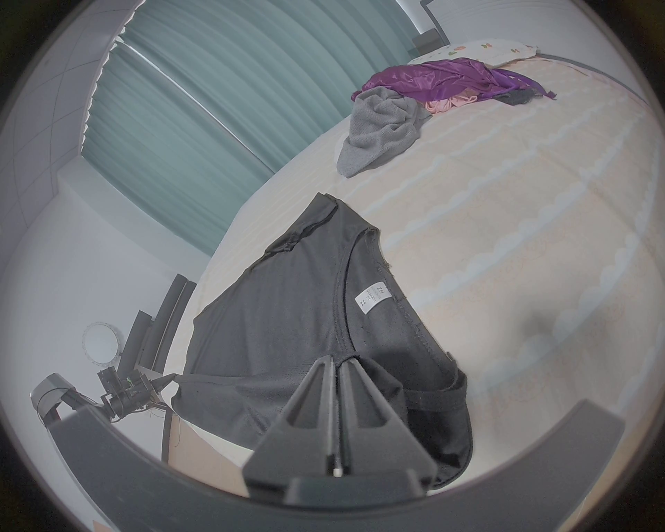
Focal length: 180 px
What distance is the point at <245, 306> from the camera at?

315 millimeters.

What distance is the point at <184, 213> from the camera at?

1723 millimeters.

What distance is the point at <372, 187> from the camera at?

275 millimeters.

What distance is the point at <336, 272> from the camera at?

215 millimeters.

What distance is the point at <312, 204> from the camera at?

334 millimeters.

